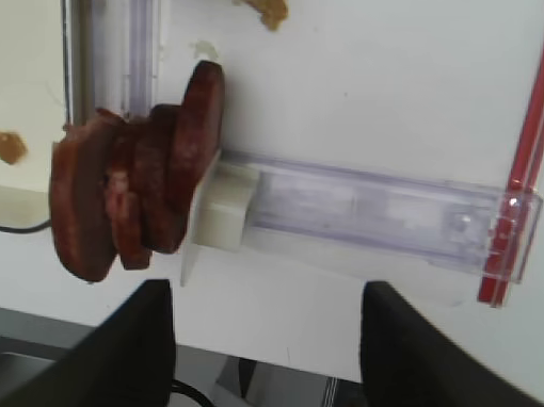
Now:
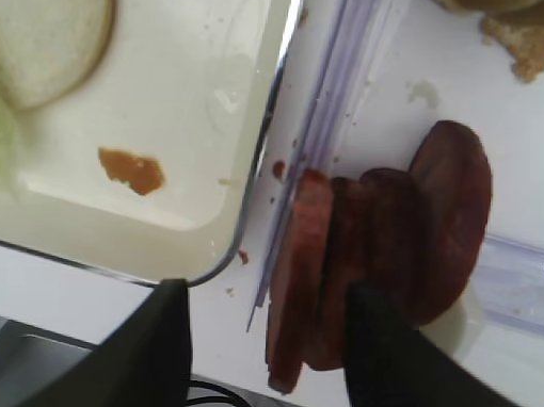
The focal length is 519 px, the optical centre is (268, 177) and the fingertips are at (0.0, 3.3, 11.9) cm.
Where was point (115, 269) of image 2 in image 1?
out of view
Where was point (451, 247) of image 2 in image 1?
[182, 142]
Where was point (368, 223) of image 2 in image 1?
[136, 138]
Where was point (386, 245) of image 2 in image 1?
[143, 149]
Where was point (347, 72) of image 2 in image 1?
[142, 43]
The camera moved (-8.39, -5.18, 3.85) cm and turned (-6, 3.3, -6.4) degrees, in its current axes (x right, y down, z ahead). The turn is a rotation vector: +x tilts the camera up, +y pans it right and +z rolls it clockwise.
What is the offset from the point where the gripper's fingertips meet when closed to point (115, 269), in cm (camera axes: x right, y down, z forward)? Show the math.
In image 1: out of view, so can't triangulate
Estimated depth ≈ 18.6 cm
Right of the camera = (x − centre x) × depth ÷ focal length = (115 − 268) × 18.6 ÷ 519 = -5.5 cm
Down from the camera = (y − centre y) × depth ÷ focal length = (269 − 177) × 18.6 ÷ 519 = 3.3 cm
Offset = (right, down, depth) − fingertips = (-5.5, 3.3, 18.6) − (0.0, 3.3, 11.9) = (-5.5, 0.0, 6.7) cm
Between the fingers? no
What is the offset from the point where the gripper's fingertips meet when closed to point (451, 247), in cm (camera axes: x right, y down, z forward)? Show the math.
In image 1: (182, 142)
Lens distortion: small
With the camera's turn undone = (182, 142) rotated by (6, -3.3, 6.4) degrees = (157, 75)
Shift in x = 157 − 451 = -294 px
Pixels from centre = 157 − 268 = -111 px
Depth = (focal length × move right − pixels from centre × move ahead) ÷ shift = (519 × (-8.39) − (-111) × 3.85) ÷ (-294) = (-4354.41 − (-427.35)) ÷ (-294) = -3927.06 ÷ (-294) = 13.4 cm
Right of the camera = (x − centre x) × depth ÷ focal length = (451 − 268) × 13.4 ÷ 519 = 4.7 cm
Down from the camera = (y − centre y) × depth ÷ focal length = (247 − 177) × 13.4 ÷ 519 = 1.8 cm
Offset = (right, down, depth) − fingertips = (4.7, 1.8, 13.4) − (0.0, 3.3, 11.9) = (4.7, -1.5, 1.5) cm
Between the fingers? no
